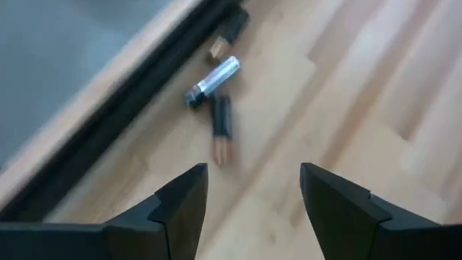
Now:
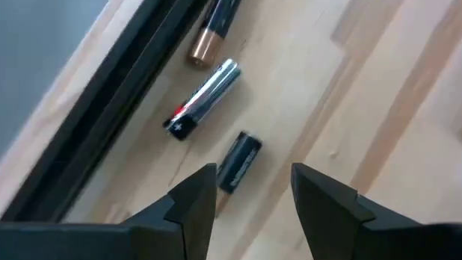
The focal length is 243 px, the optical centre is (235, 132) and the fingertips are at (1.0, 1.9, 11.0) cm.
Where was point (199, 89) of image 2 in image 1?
[212, 74]
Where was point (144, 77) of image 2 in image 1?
[175, 61]
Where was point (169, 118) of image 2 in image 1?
[188, 90]
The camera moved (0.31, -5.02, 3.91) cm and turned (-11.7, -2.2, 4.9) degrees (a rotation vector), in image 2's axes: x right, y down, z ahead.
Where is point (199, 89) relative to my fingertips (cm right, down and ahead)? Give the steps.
Same point in image 1: (212, 74)
Lens distortion: small
Corrected for the turn = (212, 74) rotated by (11.7, 2.2, -4.9) degrees = (213, 20)
Disparity in y = 20 − 89 = -69 px
Pixels from centre = 20 − 132 = -112 px
Depth = (focal length × move down − pixels from centre × move ahead) / disparity = (243 × (-5.02) − (-112) × 3.91) / (-69) = (-1219.86 − (-437.92)) / (-69) = -781.94 / (-69) = 11.3 cm
Right of the camera = (x − centre x) × depth / focal length = (199 − 235) × 11.3 / 243 = -1.7 cm
Down from the camera = (y − centre y) × depth / focal length = (89 − 132) × 11.3 / 243 = -2.0 cm
Offset = (right, down, depth) − fingertips = (-1.7, -2.0, 11.3) − (1.0, 1.9, 11.0) = (-2.7, -3.9, 0.3) cm
Is that point where the fingertips would close? no
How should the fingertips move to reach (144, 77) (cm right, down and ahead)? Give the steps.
Same point in image 1: (175, 61)
Lens distortion: small
Corrected for the turn = (175, 61) rotated by (11.7, 2.2, -4.9) degrees = (172, 10)
Disparity in y = 10 − 77 = -67 px
Pixels from centre = 10 − 132 = -122 px
Depth = (focal length × move down − pixels from centre × move ahead) / disparity = (243 × (-5.02) − (-122) × 3.91) / (-67) = (-1219.86 − (-477.02)) / (-67) = -742.84 / (-67) = 11.1 cm
Right of the camera = (x − centre x) × depth / focal length = (144 − 235) × 11.1 / 243 = -4.2 cm
Down from the camera = (y − centre y) × depth / focal length = (77 − 132) × 11.1 / 243 = -2.5 cm
Offset = (right, down, depth) − fingertips = (-4.2, -2.5, 11.1) − (1.0, 1.9, 11.0) = (-5.2, -4.4, 0.1) cm
Is that point where the fingertips would close? no
